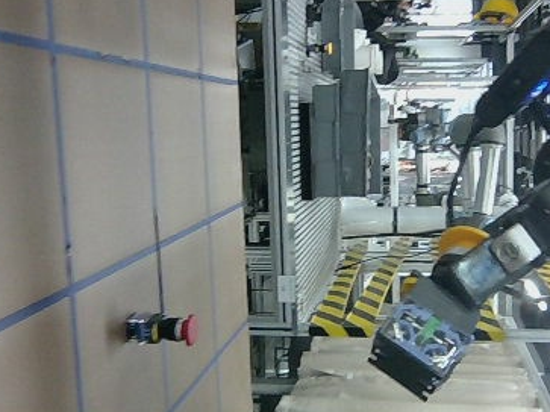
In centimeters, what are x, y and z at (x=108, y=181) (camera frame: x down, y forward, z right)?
(-2.8, 80.7, -18.2)

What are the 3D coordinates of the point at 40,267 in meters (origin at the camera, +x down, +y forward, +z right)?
(0.055, 0.668, -0.210)

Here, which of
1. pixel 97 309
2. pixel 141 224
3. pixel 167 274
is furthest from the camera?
pixel 167 274

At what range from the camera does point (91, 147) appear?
2.527 ft

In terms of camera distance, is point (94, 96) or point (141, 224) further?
point (141, 224)

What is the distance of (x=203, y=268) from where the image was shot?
113.1 centimetres

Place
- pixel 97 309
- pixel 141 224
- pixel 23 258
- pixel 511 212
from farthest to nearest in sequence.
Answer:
1. pixel 141 224
2. pixel 97 309
3. pixel 23 258
4. pixel 511 212

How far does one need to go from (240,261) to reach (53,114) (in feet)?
2.245

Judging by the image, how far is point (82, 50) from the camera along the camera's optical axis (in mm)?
753

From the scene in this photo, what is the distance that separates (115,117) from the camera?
83.1 centimetres

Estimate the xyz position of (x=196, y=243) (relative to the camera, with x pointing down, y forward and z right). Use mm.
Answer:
(57, 1099, -119)

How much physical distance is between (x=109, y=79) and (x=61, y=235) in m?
0.202

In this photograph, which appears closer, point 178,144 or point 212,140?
point 178,144

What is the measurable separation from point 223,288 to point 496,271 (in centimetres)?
89.6

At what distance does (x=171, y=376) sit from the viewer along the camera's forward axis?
0.989 m

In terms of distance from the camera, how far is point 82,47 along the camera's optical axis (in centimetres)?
75.2

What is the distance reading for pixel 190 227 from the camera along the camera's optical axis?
106.8 cm

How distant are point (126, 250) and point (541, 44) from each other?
0.577m

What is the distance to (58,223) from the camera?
70.0cm

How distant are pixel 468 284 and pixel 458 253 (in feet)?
0.077

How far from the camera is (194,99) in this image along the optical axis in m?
1.094

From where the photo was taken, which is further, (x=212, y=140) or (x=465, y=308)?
(x=212, y=140)

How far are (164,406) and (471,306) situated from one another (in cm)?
67.1
